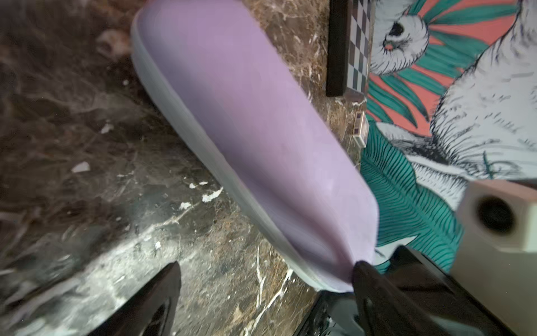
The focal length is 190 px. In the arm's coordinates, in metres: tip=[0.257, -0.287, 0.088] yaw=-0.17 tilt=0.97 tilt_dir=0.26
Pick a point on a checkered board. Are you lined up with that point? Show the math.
Checkered board: pixel (360, 20)
Where the gripper would land if lowered vertically: (187, 230)
Error right in the picture: about 0.324 m
Error up in the picture: about 0.258 m
Picture right, in the arm's axes = (cos(yaw), sin(yaw)) = (cos(-0.17), sin(-0.17)) = (0.986, -0.169)
Picture up, in the arm's axes = (-sin(yaw), cos(yaw)) = (0.169, 0.986)
Move = error right * picture right + error up * picture up = 0.324 * (0.986, -0.169) + 0.258 * (0.169, 0.986) = (0.363, 0.200) m
New position = tip + move = (0.257, -0.287) + (0.363, 0.200) = (0.620, -0.087) m
Length of the move = sqrt(0.363^2 + 0.200^2) = 0.414 m
Lined up (within 0.02 m)? 0.414 >= 0.02, so no
